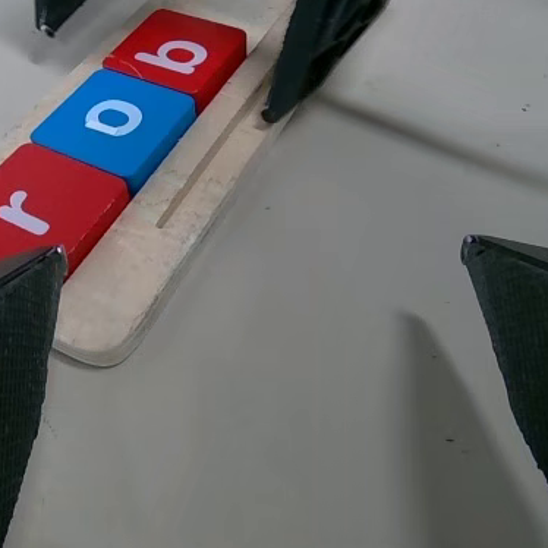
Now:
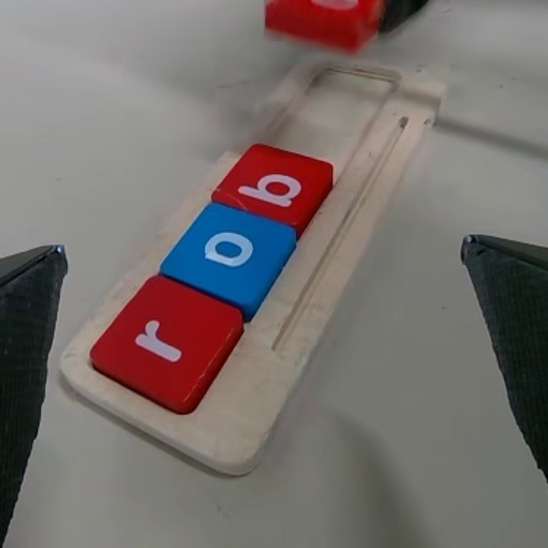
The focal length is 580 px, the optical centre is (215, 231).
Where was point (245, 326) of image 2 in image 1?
[128, 199]
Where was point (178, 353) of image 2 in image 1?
[45, 226]
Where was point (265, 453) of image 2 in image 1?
[138, 340]
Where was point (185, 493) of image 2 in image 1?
hidden
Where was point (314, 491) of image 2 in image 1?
[190, 382]
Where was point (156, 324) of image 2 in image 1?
[22, 195]
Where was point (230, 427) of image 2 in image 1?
[97, 310]
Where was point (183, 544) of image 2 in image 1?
hidden
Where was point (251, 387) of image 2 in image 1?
[127, 267]
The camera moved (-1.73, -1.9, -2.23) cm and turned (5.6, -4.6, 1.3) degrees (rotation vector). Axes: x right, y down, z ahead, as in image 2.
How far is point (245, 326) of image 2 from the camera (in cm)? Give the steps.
Match in image 1: (128, 199)
Lens distortion: small
Without the rotation = (128, 199) rotated by (-5.6, 4.6, -1.3) degrees = (175, 257)
Parallax in x = 175 - 245 = -70 px
Pixels from centre = 175 - 215 = -40 px
Depth = (focal length * move right - pixels from centre * move ahead) / parallax = (580 * (-1.73) - (-40) * (-2.23)) / (-70) = (-1003.4 - 89.2) / (-70) = -1092.6 / (-70) = 15.6 cm
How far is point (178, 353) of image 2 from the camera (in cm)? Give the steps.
Match in image 1: (45, 226)
Lens distortion: small
Without the rotation = (45, 226) rotated by (-5.6, 4.6, -1.3) degrees = (95, 286)
Parallax in x = 95 - 178 = -83 px
Pixels from centre = 95 - 215 = -120 px
Depth = (focal length * move right - pixels from centre * move ahead) / parallax = (580 * (-1.73) - (-120) * (-2.23)) / (-83) = (-1003.4 - 267.6) / (-83) = -1271 / (-83) = 15.3 cm
